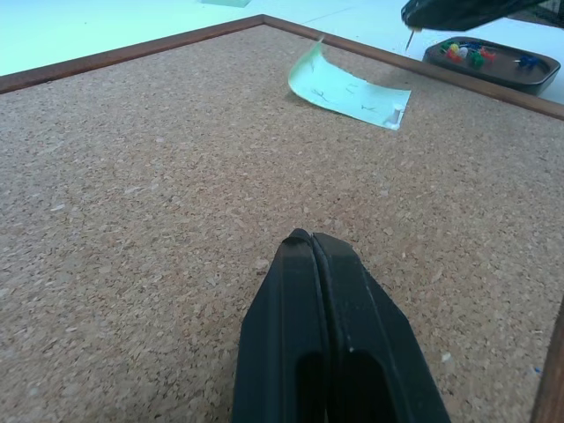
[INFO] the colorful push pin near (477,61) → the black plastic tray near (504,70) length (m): 0.02
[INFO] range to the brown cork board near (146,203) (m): 0.13
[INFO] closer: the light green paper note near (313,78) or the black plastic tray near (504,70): light green paper note
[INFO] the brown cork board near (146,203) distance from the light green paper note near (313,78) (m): 0.14
